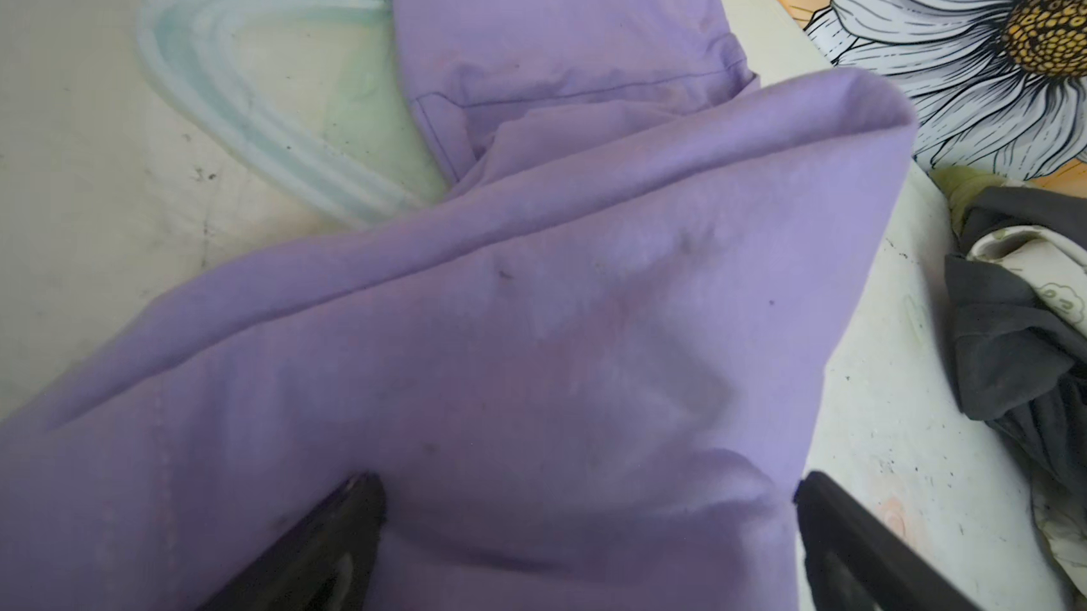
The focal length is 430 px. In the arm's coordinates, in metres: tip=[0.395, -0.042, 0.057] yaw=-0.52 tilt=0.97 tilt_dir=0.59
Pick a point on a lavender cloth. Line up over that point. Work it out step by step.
Lavender cloth: pixel (640, 454)
Spot straight below the gripper: (499, 485)
Gap right in the picture ≈ 0.014 m
Gap up in the picture ≈ 0.009 m
Picture right, in the arm's axes = (cos(yaw), sin(yaw)) = (cos(-0.52), sin(-0.52)) = (0.868, -0.497)
Picture up, in the arm's axes = (-sin(yaw), cos(yaw)) = (0.497, 0.868)
Move = gap right · picture right + gap up · picture up = 0.014 · (0.868, -0.497) + 0.009 · (0.497, 0.868) = (0.017, 0.001) m
New position = tip + move = (0.395, -0.042) + (0.017, 0.001) = (0.412, -0.041) m
Distance to move = √(0.017² + 0.001²) = 0.017 m
Already lined up (within 0.02 m)? 0.017 < 0.02, so yes
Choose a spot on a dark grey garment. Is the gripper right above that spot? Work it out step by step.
Dark grey garment: pixel (1038, 383)
Spot straight below the gripper: (499, 485)
Gap right in the picture ≈ 0.373 m
Gap up in the picture ≈ 0.042 m
Picture right, in the arm's axes = (cos(yaw), sin(yaw)) = (cos(-0.52), sin(-0.52)) = (0.868, -0.497)
Picture up, in the arm's axes = (-sin(yaw), cos(yaw)) = (0.497, 0.868)
Move = gap right · picture right + gap up · picture up = 0.373 · (0.868, -0.497) + 0.042 · (0.497, 0.868) = (0.345, -0.149) m
New position = tip + move = (0.395, -0.042) + (0.345, -0.149) = (0.740, -0.191) m
Distance to move = √(0.345² + (-0.149)²) = 0.376 m
Lined up (within 0.02 m)? 0.376 ≥ 0.02, so no
